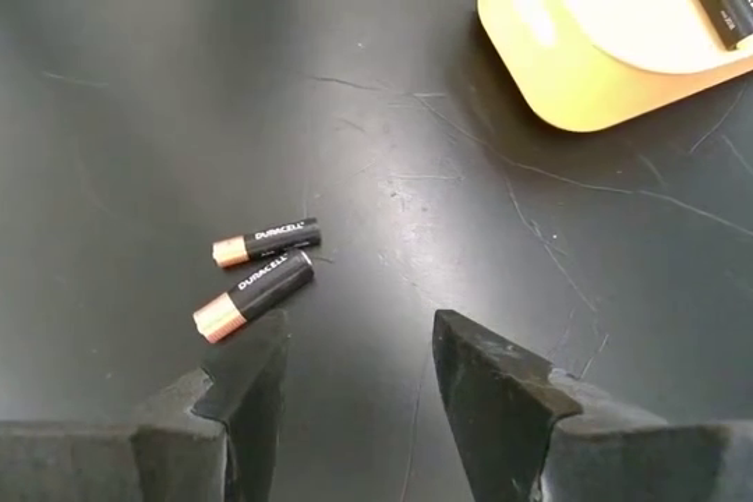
Sideways, where's the small dark copper-tipped battery at pixel (243, 304) compared to the fingertips? Use cm. Digits only. Count left as positive.
Answer:
3.7
How much does the wrist need to advance for the fingertips to be even with the small dark copper-tipped battery at pixel (243, 304)? Use cm. Digits only.
Answer:
5.8
